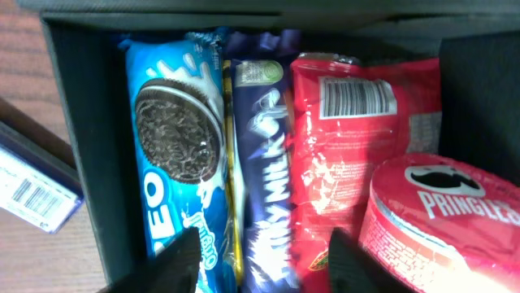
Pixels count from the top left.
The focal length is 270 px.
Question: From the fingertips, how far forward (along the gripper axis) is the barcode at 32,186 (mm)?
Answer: 59 mm

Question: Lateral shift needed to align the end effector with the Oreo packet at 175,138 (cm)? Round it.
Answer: 4 cm to the left

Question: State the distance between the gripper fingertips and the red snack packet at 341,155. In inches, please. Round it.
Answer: 3 in

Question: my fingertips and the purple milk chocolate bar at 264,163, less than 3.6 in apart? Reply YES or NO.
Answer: YES

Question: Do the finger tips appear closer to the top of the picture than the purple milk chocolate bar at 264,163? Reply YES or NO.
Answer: NO

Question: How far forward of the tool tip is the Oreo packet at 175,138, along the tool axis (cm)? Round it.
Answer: 4 cm

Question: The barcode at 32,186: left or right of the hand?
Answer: left

